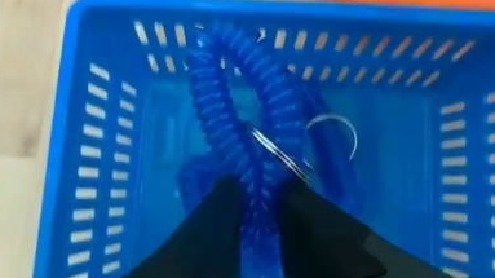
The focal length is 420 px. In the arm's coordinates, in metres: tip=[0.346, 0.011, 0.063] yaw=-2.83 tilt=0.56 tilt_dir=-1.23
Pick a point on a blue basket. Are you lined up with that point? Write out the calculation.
Blue basket: pixel (96, 141)
Spot straight below the gripper: (254, 192)
Gap right in the picture ≈ -0.053 m
Gap up in the picture ≈ 0.019 m
Picture right, in the arm's axes = (cos(yaw), sin(yaw)) = (cos(-2.83), sin(-2.83)) = (-0.952, -0.307)
Picture up, in the arm's axes = (-sin(yaw), cos(yaw)) = (0.307, -0.952)
Move = gap right × picture right + gap up × picture up = -0.053 × (-0.952, -0.307) + 0.019 × (0.307, -0.952) = (0.056, -0.002) m
New position = tip + move = (0.346, 0.011) + (0.056, -0.002) = (0.402, 0.009) m
Length of the move = √(0.056² + (-0.002)²) = 0.056 m
Lined up (within 0.02 m)? 0.056 ≥ 0.02, so no
